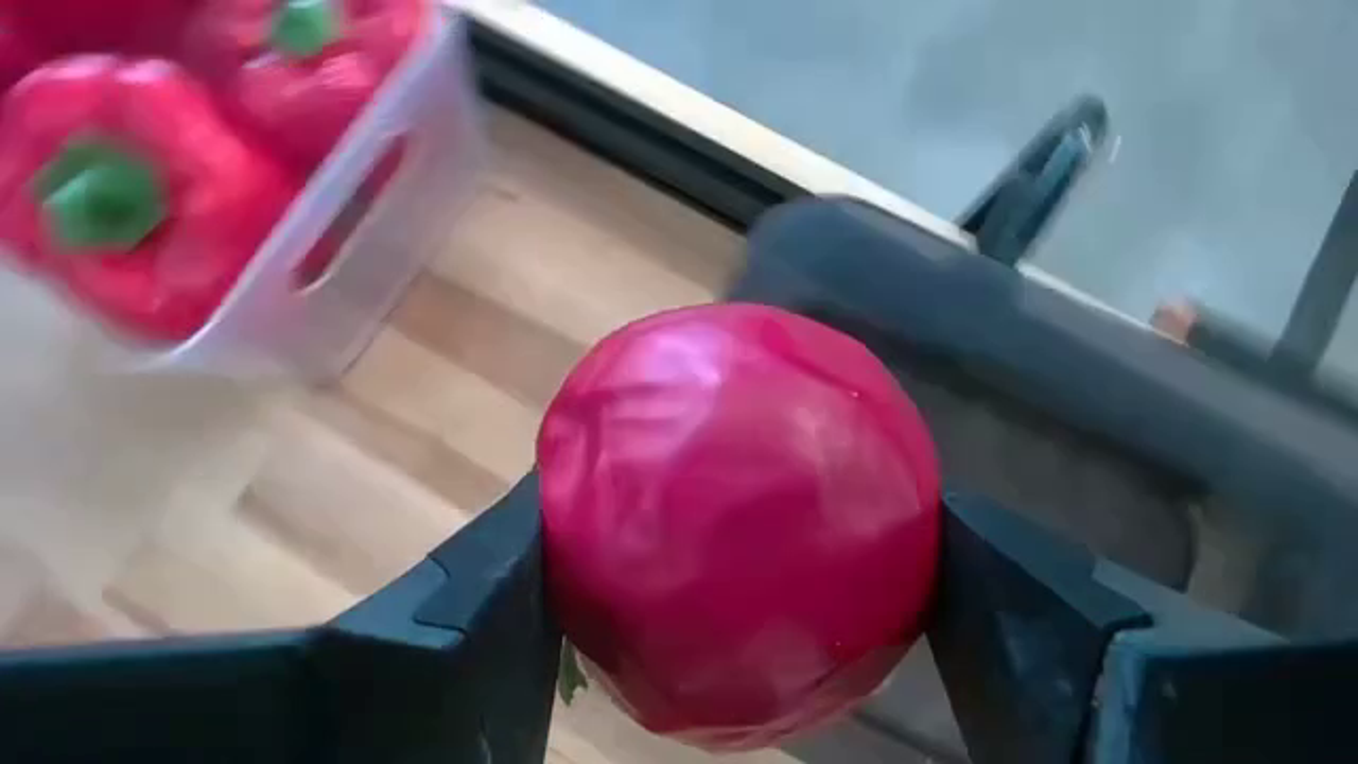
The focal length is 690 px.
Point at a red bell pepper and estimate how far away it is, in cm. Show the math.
Pixel: (143, 198)
Edge pixels: (56, 281), (195, 83)
Apparent size = √((195 − 56)² + (281 − 83)²) = 242 px
Real size ≈ 6.6 cm
Distance = focal length × real size ÷ apparent size = 690 × 6.6 ÷ 242 = 18.8 cm
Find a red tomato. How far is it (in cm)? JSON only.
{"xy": [737, 465], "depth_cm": 7.7}
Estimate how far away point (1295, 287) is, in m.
1.17
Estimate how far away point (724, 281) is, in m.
0.26
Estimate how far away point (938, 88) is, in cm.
122.8
